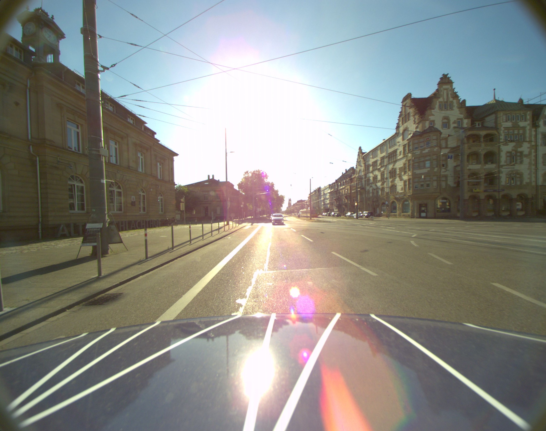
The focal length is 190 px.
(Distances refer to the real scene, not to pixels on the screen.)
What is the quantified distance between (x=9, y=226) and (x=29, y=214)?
3.51 feet

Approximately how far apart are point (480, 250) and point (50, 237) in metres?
22.9

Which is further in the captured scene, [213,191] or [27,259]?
[213,191]

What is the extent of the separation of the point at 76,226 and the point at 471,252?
72.2ft

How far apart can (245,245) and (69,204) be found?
1331cm

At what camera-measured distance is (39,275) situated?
5.49 meters

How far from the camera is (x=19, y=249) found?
9.16 m

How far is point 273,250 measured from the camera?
354 inches

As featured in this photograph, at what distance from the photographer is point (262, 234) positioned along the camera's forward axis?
15854mm

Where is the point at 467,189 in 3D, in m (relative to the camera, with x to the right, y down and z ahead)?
(32.58, -4.79, 32.37)

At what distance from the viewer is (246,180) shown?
65745 mm

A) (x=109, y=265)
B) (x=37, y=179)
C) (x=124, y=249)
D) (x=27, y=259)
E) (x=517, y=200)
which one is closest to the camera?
(x=109, y=265)

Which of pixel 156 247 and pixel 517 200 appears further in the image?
pixel 517 200

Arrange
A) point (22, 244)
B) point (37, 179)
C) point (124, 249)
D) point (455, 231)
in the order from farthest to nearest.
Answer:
point (455, 231), point (37, 179), point (22, 244), point (124, 249)

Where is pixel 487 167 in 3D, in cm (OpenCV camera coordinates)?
(3577, -841, 3219)

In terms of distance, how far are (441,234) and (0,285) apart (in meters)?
20.0

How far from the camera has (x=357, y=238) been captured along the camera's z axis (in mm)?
11871

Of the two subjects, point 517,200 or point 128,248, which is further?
point 517,200

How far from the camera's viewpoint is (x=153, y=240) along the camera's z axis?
12.4 metres

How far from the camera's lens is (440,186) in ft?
112

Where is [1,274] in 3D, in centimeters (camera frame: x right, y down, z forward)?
(-774, 162, 544)

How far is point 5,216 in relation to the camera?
10487 mm

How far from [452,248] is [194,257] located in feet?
36.7
